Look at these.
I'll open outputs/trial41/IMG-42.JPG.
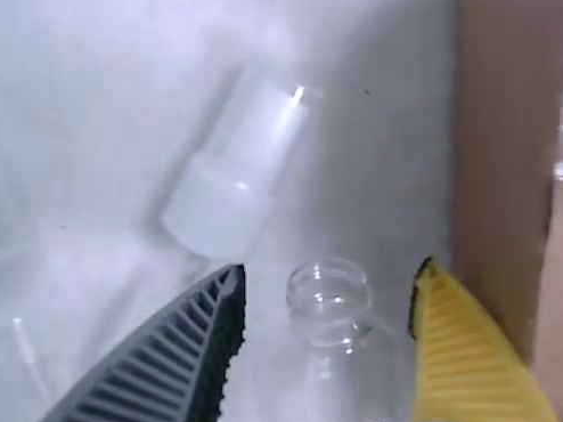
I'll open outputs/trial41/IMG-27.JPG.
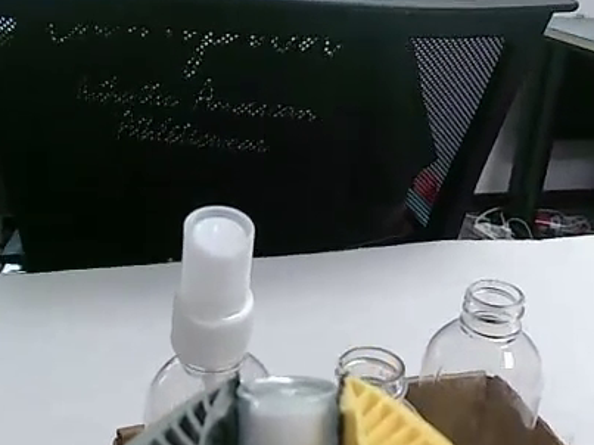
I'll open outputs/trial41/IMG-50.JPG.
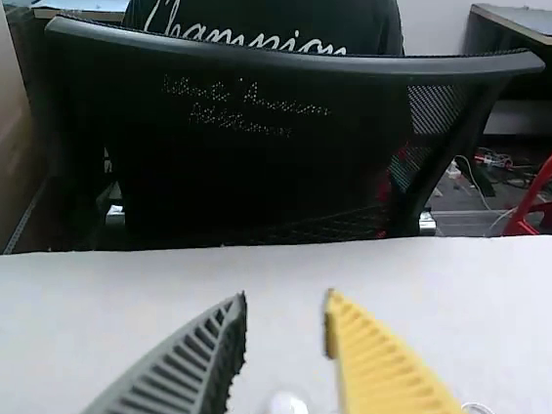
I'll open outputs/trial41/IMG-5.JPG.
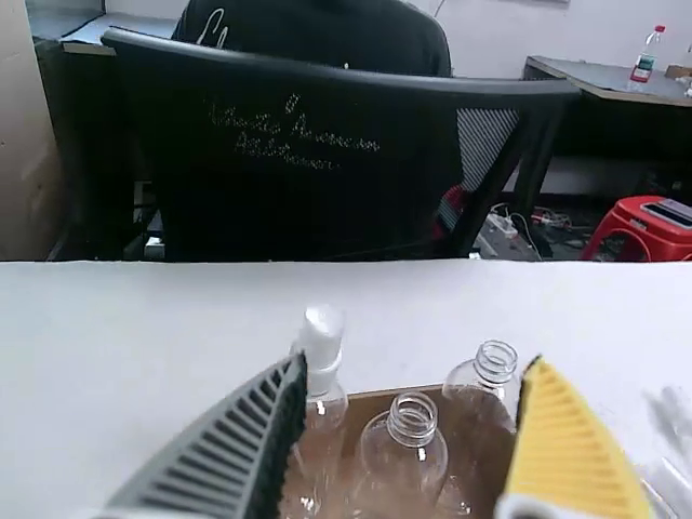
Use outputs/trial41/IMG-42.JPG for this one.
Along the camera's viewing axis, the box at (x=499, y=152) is 9.8 cm out.
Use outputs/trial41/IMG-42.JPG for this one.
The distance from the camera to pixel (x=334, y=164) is 13.0 cm.
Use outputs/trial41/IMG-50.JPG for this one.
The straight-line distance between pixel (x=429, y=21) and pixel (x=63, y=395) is 244.1 cm.
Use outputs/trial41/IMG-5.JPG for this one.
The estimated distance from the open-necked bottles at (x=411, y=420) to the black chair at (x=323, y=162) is 41.4 cm.
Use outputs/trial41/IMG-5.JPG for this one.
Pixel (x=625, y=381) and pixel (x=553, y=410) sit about 37.6 cm from each other.
